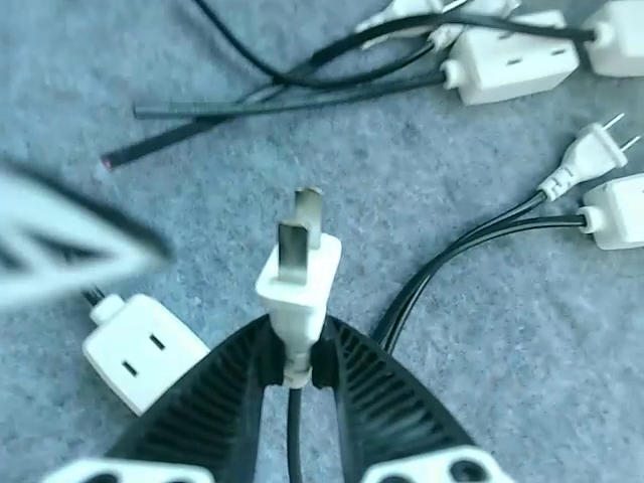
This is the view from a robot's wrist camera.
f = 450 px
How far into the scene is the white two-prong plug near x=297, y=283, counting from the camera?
4 inches
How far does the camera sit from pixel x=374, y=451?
3 inches
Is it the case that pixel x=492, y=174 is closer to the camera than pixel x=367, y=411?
no
